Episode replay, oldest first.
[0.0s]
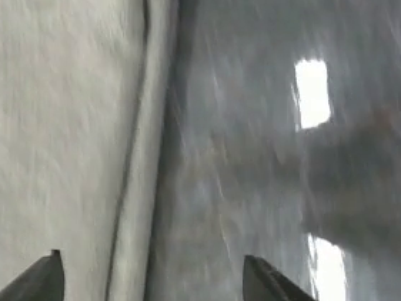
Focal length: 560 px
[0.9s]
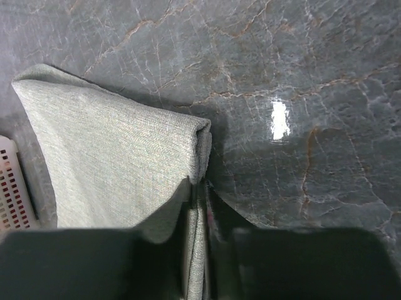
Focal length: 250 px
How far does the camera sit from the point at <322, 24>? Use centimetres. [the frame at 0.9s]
9.2cm

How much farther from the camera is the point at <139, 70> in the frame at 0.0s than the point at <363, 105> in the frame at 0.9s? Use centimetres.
9.0cm

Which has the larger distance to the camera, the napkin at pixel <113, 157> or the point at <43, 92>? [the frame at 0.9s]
The point at <43, 92>

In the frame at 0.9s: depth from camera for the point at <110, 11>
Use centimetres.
16.7cm

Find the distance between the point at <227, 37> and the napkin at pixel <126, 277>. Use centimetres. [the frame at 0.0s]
9.4cm

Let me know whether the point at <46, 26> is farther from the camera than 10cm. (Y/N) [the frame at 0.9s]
Y

